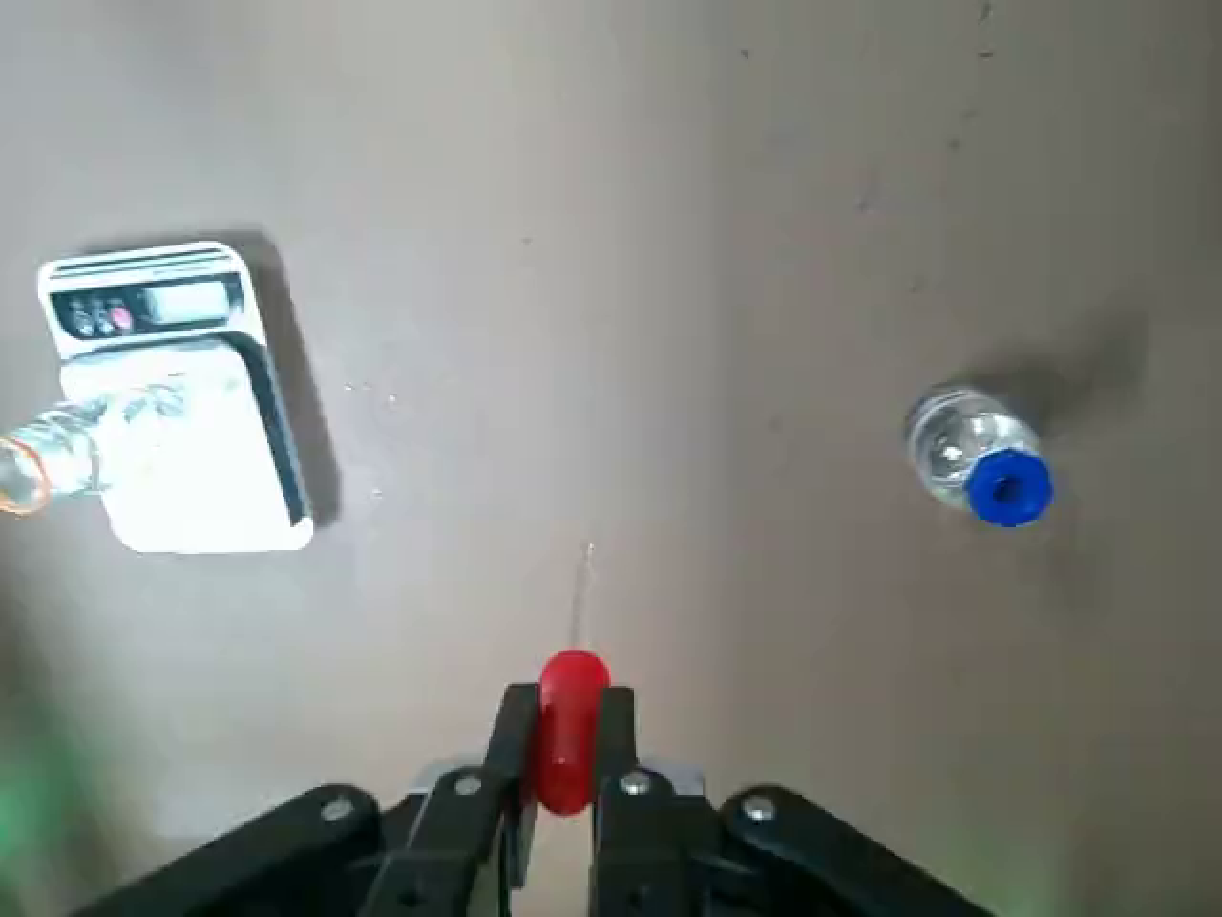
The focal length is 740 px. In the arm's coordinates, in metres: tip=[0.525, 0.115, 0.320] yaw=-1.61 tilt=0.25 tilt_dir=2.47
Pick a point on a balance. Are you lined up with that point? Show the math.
Balance: pixel (182, 392)
Spot straight below the gripper: (572, 720)
Error right in the picture: about -0.311 m
Error up in the picture: about 0.000 m
Picture right, in the arm's axes = (cos(yaw), sin(yaw)) = (cos(-1.61), sin(-1.61)) = (-0.039, -0.999)
Picture up, in the arm's axes = (-sin(yaw), cos(yaw)) = (0.999, -0.039)
Move = error right * picture right + error up * picture up = -0.311 * (-0.039, -0.999) + 0.000 * (0.999, -0.039) = (0.012, 0.311) m
Target = tip + move = (0.525, 0.115) + (0.012, 0.311) = (0.537, 0.426) m
Length of the move = sqrt(0.012^2 + 0.311^2) = 0.311 m
Lined up (within 0.02 m)? 0.311 >= 0.02, so no
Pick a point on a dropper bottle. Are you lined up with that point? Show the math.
Dropper bottle: pixel (980, 459)
Spot straight below the gripper: (572, 720)
Error right in the picture: about 0.148 m
Error up in the picture: about -0.007 m, after correcting for the viewing angle (in raw pixels, the point is above the landing spot)
Picture right, in the arm's axes = (cos(yaw), sin(yaw)) = (cos(-1.61), sin(-1.61)) = (-0.039, -0.999)
Picture up, in the arm's axes = (-sin(yaw), cos(yaw)) = (0.999, -0.039)
Move = error right * picture right + error up * picture up = 0.148 * (-0.039, -0.999) + (-0.007) * (0.999, -0.039) = (-0.013, -0.148) m
Target = tip + move = (0.525, 0.115) + (-0.013, -0.148) = (0.512, -0.033) m
Length of the move = sqrt((-0.013)^2 + (-0.148)^2) = 0.149 m
Lined up (within 0.02 m)? 0.149 >= 0.02, so no
